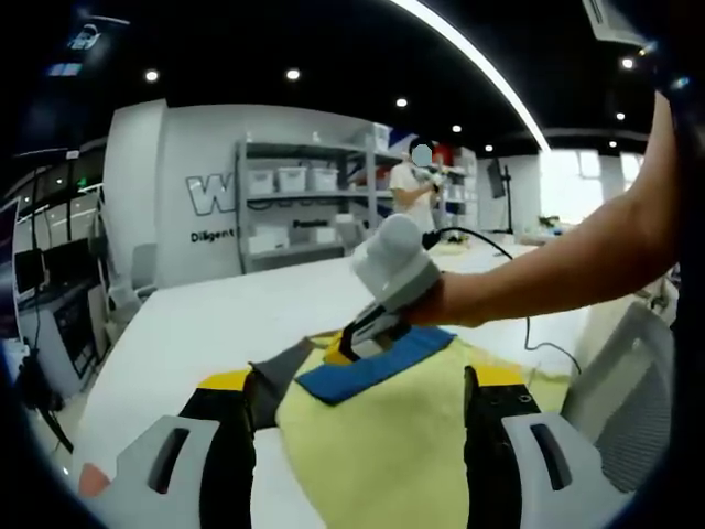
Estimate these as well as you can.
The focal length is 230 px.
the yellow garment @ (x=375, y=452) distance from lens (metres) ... 0.19
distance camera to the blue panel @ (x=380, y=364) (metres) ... 0.36
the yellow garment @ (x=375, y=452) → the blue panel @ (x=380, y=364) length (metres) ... 0.17
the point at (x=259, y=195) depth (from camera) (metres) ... 1.95
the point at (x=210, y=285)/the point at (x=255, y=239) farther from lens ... point at (x=255, y=239)
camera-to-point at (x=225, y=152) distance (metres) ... 2.18
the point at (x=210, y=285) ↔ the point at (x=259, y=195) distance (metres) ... 1.34
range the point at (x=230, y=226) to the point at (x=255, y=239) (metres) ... 0.63
